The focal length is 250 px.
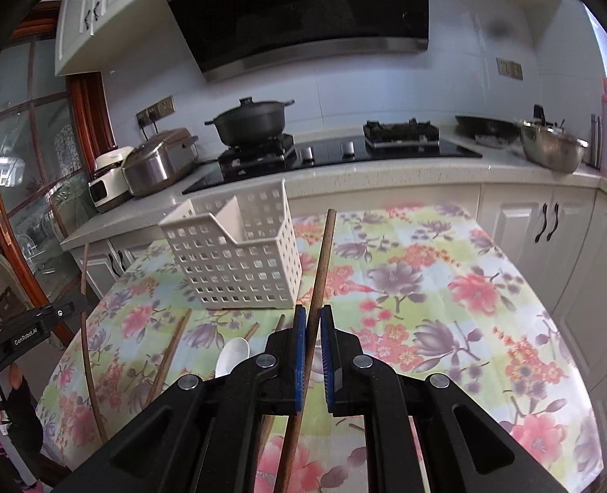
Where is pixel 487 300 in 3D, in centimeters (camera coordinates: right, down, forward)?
(23.8, 6.8, 24.9)

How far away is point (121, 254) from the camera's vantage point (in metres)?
0.69

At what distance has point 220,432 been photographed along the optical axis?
4.4cm

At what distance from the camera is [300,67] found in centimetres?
82.8

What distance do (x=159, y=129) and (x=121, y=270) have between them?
741mm

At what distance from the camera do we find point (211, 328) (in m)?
0.31

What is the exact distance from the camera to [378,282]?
328 millimetres

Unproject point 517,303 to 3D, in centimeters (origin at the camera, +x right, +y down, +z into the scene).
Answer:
(28.0, 7.3, 22.6)

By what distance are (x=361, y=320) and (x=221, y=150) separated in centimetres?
105.2

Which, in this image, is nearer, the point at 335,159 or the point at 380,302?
the point at 380,302

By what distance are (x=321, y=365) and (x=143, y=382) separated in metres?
0.23

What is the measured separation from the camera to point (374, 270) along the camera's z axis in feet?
1.16

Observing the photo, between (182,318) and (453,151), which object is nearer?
(182,318)

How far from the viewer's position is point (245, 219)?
338mm

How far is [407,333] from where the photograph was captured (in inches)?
9.67

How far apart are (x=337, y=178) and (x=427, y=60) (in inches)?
33.07

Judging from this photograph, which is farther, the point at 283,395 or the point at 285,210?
the point at 285,210

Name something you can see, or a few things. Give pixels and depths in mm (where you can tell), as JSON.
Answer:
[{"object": "spoon", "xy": [232, 361]}, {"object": "basket", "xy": [236, 261], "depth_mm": 279}]
